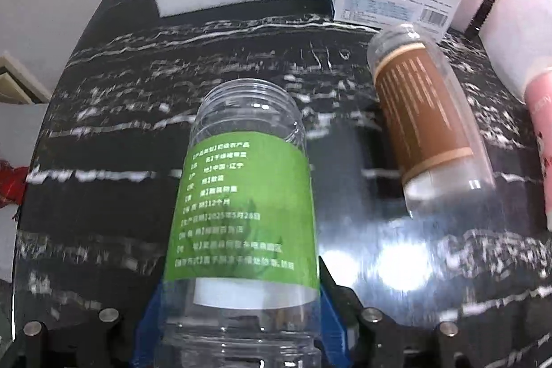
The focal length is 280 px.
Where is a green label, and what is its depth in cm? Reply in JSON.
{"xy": [242, 221], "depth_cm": 8.4}
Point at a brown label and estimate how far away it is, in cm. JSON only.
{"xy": [426, 132], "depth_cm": 12.1}
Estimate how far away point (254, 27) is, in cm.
22.7
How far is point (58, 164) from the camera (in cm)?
20.3
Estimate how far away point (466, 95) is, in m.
0.183
